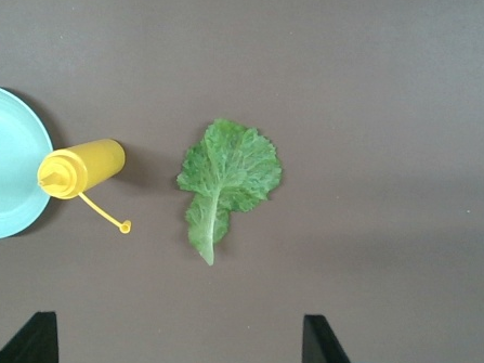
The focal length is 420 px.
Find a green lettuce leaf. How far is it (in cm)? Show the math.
Position in the image: (232, 169)
Endpoints: (187, 222), (259, 136)
Size in the image = sqrt((259 - 187)^2 + (222 - 136)^2) = 112 px
Real size: about 13.8 cm
Depth = focal length * real size / size in the image = 420 * 13.8 / 112 = 51.8 cm
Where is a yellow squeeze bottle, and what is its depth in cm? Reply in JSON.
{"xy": [75, 169], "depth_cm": 38.7}
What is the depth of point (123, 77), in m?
0.514
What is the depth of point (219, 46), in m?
0.500
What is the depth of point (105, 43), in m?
0.509
